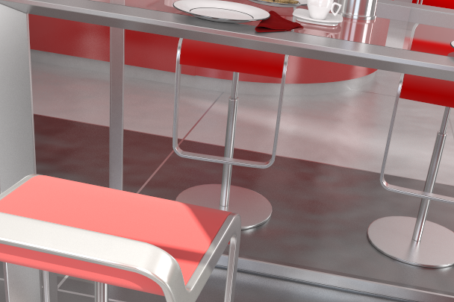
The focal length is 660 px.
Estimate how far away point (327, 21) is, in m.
1.56
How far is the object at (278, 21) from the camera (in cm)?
146.3
